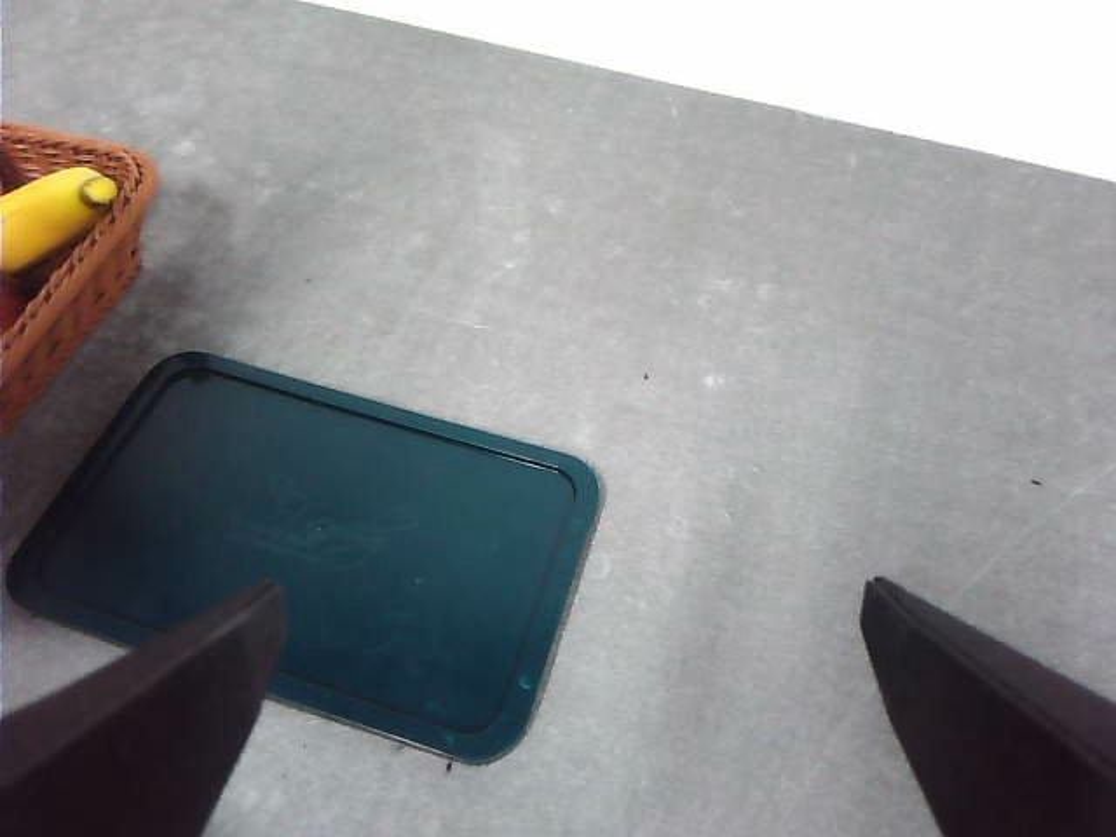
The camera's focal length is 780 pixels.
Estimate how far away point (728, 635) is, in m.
0.392
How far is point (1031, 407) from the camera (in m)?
0.476
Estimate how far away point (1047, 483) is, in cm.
44.7
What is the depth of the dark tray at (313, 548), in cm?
41.5
